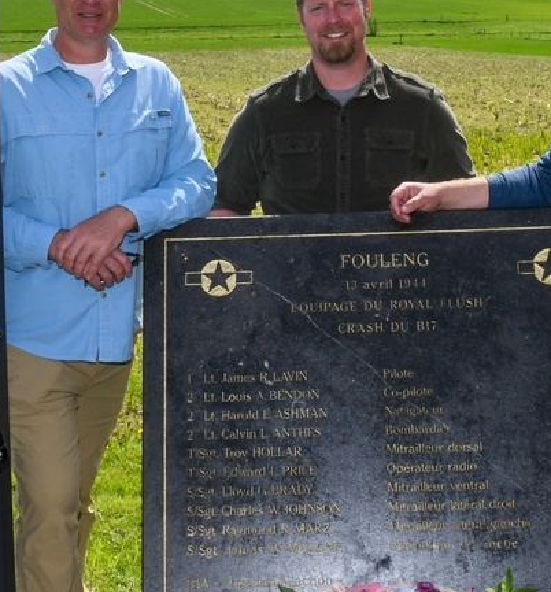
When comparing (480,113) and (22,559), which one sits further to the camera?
(480,113)

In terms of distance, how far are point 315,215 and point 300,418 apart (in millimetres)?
755

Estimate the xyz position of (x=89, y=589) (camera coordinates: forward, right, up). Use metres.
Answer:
(6.59, -0.87, -1.37)

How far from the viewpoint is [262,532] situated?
17.1 feet

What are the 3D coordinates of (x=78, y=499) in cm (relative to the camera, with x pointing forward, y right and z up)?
(549, -77, -80)

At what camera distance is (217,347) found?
5241mm

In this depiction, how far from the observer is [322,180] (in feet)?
18.8

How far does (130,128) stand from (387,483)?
1638 millimetres

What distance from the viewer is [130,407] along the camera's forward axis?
954 centimetres

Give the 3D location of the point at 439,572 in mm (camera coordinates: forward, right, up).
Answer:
(5228, 592, -1002)

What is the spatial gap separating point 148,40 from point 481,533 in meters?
69.2

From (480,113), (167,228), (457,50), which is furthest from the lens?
(457,50)

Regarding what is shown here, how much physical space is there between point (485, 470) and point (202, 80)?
4135cm

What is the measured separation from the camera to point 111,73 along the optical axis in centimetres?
527

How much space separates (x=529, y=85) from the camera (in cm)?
4480

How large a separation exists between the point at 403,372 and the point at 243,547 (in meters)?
0.88

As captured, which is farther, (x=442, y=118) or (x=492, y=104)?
(x=492, y=104)

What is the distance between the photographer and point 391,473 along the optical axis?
17.2 feet

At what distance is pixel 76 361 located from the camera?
5.33m

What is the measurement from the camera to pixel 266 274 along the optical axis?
5.25 m

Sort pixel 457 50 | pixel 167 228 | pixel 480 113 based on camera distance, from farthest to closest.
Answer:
pixel 457 50 > pixel 480 113 > pixel 167 228

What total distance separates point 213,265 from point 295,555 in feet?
3.64

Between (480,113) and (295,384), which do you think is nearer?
(295,384)
